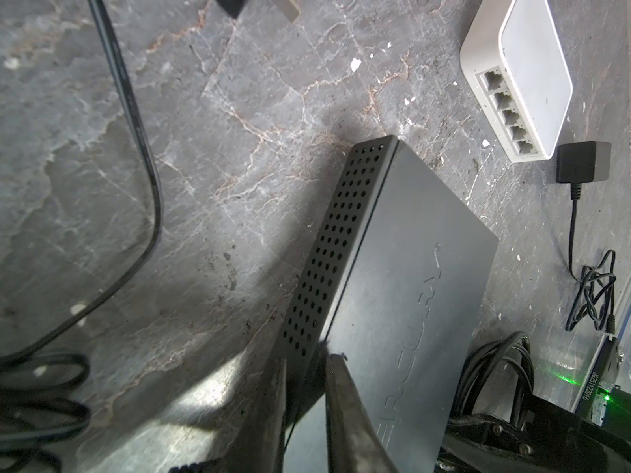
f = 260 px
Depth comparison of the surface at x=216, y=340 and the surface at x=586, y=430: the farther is the surface at x=586, y=430.
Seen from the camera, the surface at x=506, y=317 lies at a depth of 23.1 centimeters.
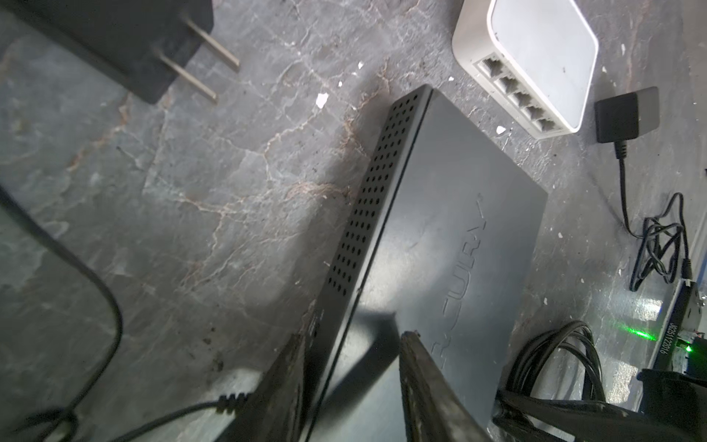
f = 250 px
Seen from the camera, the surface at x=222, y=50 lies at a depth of 8.6 centimeters.
